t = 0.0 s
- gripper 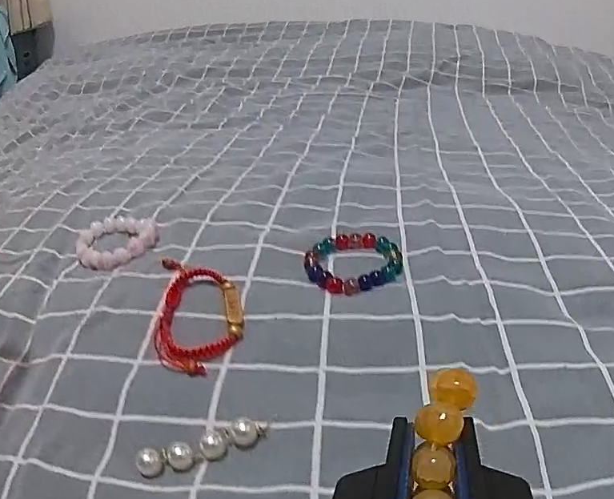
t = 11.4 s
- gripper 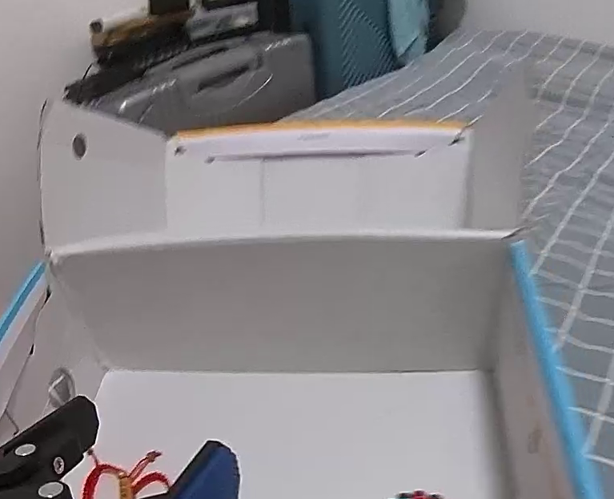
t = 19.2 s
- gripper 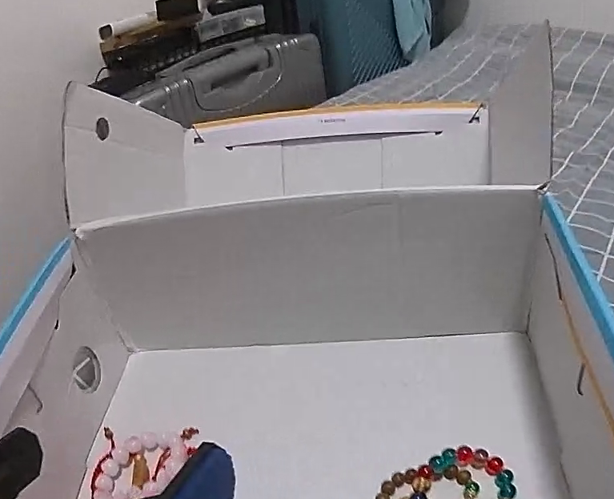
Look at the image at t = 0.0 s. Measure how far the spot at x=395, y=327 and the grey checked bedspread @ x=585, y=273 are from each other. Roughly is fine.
0.14 meters

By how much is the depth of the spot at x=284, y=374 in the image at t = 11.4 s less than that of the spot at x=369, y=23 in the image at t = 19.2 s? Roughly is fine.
0.64 meters

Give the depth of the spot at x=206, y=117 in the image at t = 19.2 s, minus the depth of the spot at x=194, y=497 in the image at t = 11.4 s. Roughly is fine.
0.72 meters

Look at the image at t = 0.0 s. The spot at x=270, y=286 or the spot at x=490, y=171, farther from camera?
the spot at x=490, y=171

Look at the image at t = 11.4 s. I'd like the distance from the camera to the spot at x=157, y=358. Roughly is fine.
0.38 meters

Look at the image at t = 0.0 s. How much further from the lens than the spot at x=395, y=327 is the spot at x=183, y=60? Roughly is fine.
0.74 meters

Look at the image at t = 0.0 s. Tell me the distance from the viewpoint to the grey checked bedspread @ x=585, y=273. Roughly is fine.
0.29 meters

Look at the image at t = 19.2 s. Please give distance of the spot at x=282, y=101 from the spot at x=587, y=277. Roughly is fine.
0.80 meters

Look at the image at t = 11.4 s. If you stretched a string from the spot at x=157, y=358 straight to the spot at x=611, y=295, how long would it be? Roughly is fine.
0.40 meters

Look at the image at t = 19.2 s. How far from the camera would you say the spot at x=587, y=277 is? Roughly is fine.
0.21 meters

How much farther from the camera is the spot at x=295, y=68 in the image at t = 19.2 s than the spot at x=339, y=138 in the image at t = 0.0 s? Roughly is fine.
0.34 meters

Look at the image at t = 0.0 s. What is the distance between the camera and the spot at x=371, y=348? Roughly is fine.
0.25 meters

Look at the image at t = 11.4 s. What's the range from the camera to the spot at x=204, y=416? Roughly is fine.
0.35 meters

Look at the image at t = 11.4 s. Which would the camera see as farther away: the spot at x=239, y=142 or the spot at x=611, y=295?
the spot at x=239, y=142

